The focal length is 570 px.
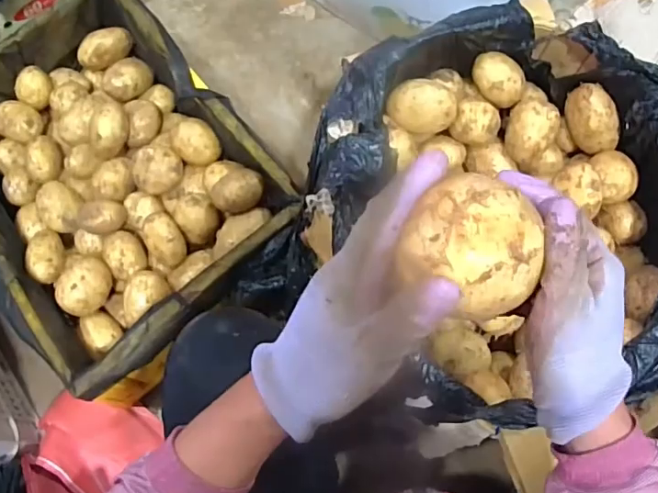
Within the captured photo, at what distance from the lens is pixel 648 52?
1.982ft

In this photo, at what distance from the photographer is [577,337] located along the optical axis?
0.895 feet

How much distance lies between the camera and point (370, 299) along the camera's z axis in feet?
0.950

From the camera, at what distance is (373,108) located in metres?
0.616

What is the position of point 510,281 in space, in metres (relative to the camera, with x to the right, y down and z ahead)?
(0.093, 0.018, 0.280)

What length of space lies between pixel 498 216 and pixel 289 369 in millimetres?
136

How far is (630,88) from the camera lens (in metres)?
0.623

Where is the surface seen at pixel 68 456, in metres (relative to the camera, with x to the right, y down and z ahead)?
(-0.413, 0.320, 0.769)

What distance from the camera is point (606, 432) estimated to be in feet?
0.912

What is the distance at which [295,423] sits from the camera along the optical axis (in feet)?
0.969

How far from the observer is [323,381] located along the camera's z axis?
28.9 centimetres

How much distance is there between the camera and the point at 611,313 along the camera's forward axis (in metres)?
0.279

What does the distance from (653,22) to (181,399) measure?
2.278 ft

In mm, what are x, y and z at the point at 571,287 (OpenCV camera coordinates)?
(127, 21, 276)
